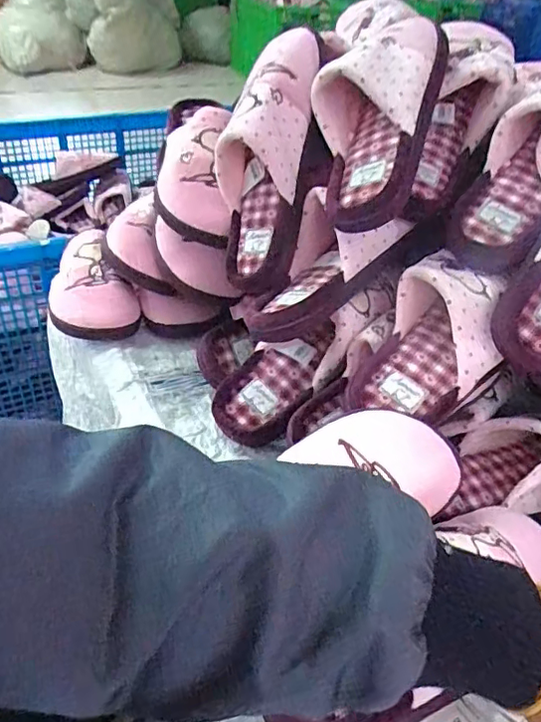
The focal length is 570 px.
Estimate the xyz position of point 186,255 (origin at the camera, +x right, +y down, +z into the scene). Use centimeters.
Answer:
(-8.9, -11.3, 60.9)

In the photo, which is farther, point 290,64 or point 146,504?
point 290,64

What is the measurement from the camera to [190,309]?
0.653 m

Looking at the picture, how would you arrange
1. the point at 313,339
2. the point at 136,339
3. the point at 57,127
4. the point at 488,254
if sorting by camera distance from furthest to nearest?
the point at 57,127 > the point at 136,339 > the point at 313,339 > the point at 488,254

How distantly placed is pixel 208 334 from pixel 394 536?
1.264ft

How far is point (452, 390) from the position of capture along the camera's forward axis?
0.456 meters

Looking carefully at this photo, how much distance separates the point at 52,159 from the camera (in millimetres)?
1286

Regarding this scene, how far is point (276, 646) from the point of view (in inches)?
9.35

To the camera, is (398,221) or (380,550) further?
(398,221)

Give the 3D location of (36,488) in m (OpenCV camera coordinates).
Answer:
(-0.088, 0.048, 0.215)

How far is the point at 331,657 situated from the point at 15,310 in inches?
30.64

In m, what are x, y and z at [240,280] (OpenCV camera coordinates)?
(-0.028, -0.075, 0.535)

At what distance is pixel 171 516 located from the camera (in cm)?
23.7

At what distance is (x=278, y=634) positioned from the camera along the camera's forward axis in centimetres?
23.7

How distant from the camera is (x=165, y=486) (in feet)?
0.809

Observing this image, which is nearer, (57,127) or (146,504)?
(146,504)

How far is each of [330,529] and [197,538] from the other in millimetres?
60

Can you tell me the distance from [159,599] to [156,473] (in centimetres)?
5.1

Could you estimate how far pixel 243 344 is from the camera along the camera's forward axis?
0.602 m

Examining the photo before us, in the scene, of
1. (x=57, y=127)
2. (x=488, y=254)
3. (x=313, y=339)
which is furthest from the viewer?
(x=57, y=127)

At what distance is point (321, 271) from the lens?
534mm

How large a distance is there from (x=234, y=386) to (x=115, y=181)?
94.2cm

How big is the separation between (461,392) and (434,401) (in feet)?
0.078
